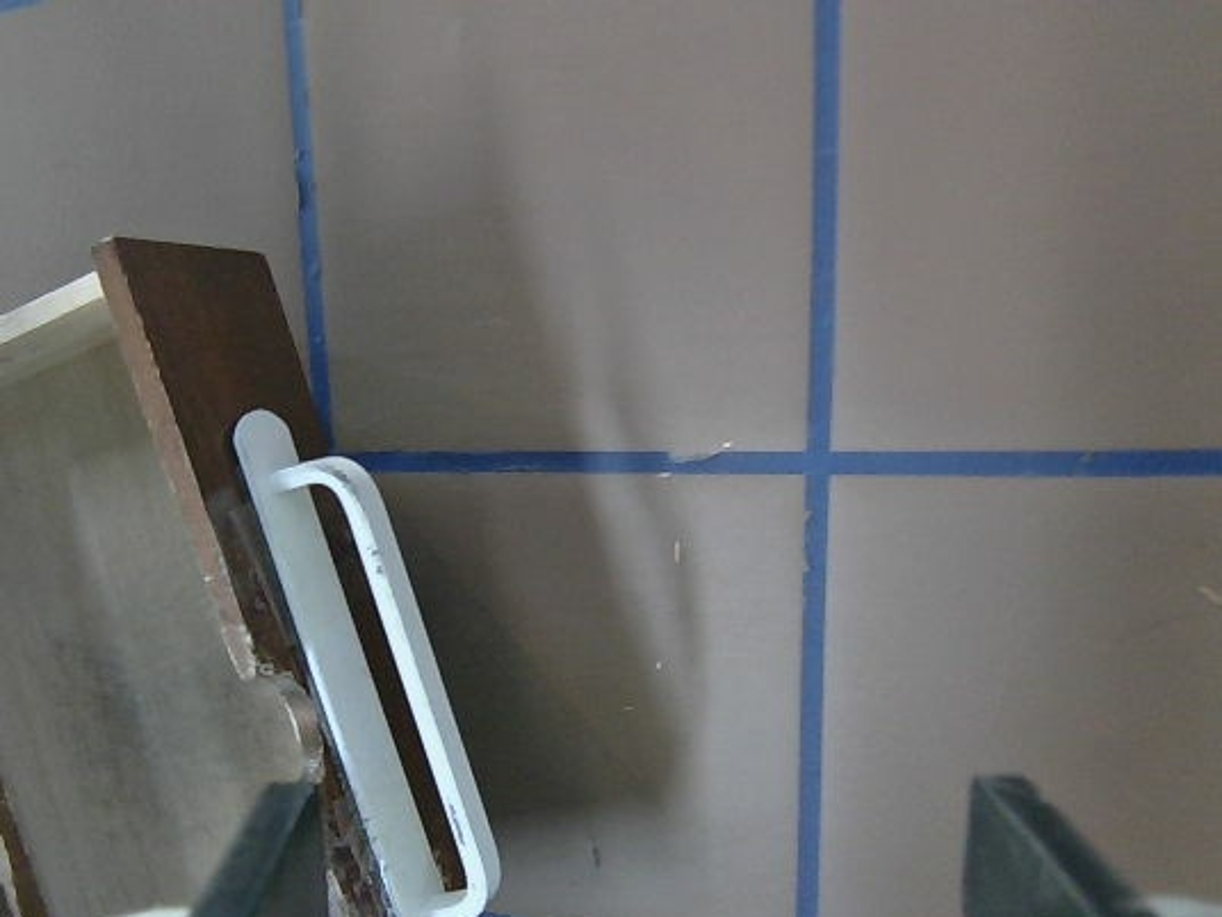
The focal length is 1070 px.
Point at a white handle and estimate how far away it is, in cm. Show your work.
Position in the image: (427, 913)
Edge pixels: (321, 705), (436, 668)
Size in pixels = √((436 − 321)² + (705 − 668)²) = 121 px
Real size ≈ 3.9 cm
Distance from the camera = focal length × real size ÷ size in pixels = 1070 × 3.9 ÷ 121 = 34.5 cm
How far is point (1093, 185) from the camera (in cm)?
37.8
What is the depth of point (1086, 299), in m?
0.39
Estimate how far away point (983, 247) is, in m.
0.40
